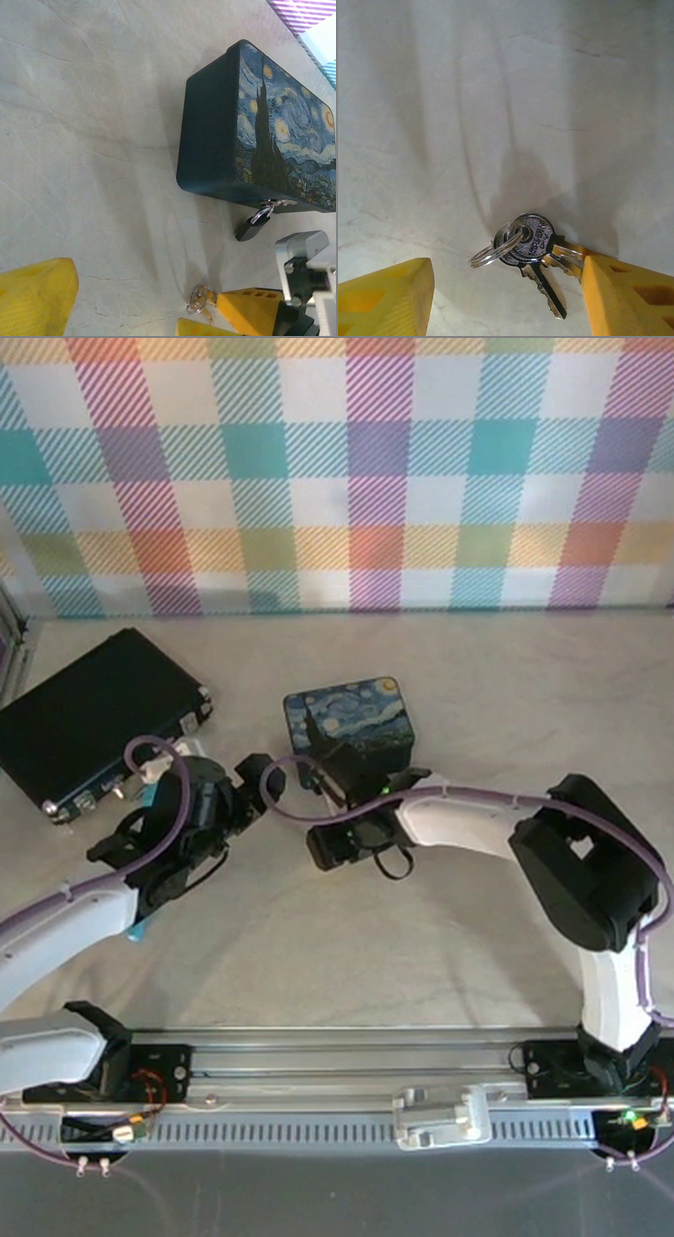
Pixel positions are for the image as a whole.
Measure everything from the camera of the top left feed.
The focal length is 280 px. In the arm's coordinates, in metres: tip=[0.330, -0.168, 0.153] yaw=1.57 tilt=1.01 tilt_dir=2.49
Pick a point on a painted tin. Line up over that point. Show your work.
Painted tin: pixel (265, 126)
Going straight down, the gripper lands at: (71, 261)
Error right in the picture ≈ 0.116 m
Error up in the picture ≈ 0.107 m
Picture right, in the arm's axes = (cos(yaw), sin(yaw)) = (cos(1.57), sin(1.57)) = (0.001, 1.000)
Picture up, in the arm's axes = (-sin(yaw), cos(yaw)) = (-1.000, 0.001)
Move = error right × picture right + error up × picture up = 0.116 × (0.001, 1.000) + 0.107 × (-1.000, 0.001) = (-0.107, 0.116) m
Target = tip + move = (0.330, -0.168) + (-0.107, 0.116) = (0.223, -0.052) m
Length of the move = √((-0.107)² + 0.116²) = 0.158 m
Lined up to begin with (within 0.02 m)? 0.158 ≥ 0.02, so no
